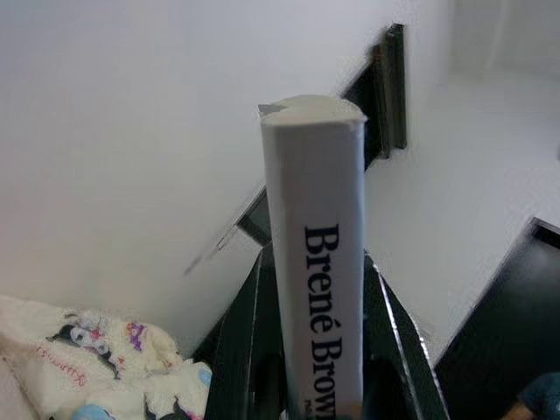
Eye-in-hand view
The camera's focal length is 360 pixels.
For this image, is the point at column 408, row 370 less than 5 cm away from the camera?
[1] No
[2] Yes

1

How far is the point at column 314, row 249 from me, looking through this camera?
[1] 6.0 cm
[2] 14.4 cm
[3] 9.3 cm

1

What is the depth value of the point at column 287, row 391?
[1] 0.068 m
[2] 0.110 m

1

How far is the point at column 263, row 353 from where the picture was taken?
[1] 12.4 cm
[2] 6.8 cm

2

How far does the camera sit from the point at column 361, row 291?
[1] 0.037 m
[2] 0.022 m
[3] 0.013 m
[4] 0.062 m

4

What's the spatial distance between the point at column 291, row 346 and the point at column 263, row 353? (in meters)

0.008 m

